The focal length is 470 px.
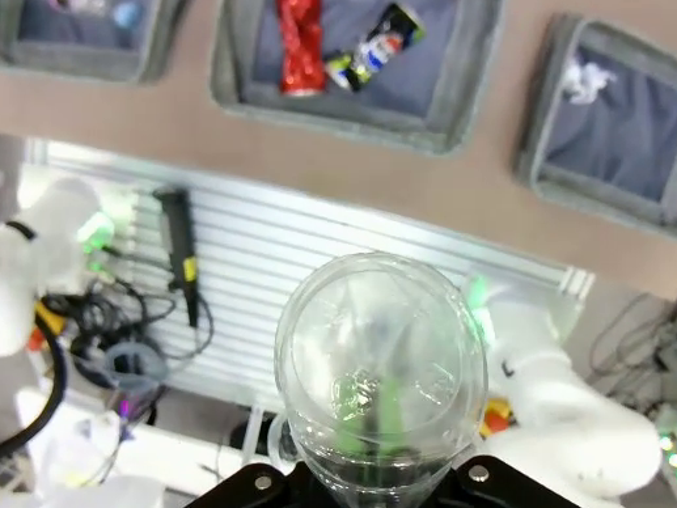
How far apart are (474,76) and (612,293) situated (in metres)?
1.500

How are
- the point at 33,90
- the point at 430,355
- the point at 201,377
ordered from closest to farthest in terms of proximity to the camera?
the point at 430,355, the point at 33,90, the point at 201,377

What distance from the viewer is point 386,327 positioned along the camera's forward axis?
9.9 centimetres

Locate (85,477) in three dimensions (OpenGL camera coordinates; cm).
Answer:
(-56.5, -48.4, -87.8)

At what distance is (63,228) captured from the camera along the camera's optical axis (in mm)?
667

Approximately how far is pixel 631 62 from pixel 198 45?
1.765ft

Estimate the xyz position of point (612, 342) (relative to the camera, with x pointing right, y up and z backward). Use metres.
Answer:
(1.137, -0.352, -1.745)

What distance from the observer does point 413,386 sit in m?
0.095

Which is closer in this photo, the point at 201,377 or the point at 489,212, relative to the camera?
the point at 489,212

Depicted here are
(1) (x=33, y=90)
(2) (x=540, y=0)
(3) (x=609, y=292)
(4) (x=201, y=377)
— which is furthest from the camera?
(3) (x=609, y=292)

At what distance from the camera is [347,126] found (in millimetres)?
502

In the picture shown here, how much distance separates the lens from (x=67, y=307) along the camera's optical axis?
832 mm

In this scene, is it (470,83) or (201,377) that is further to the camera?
(201,377)

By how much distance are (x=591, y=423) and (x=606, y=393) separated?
1.660m

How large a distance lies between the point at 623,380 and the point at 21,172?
7.390 feet

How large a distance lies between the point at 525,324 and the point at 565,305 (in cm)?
13.5

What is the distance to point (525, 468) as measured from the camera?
0.469 m

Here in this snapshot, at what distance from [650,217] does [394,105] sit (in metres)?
0.391

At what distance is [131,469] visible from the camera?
88.9 cm

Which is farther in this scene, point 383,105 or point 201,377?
point 201,377

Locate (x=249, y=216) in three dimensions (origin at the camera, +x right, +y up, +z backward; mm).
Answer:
(-145, 62, -775)

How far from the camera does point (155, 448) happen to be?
87.1cm

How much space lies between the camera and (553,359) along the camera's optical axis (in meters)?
0.645
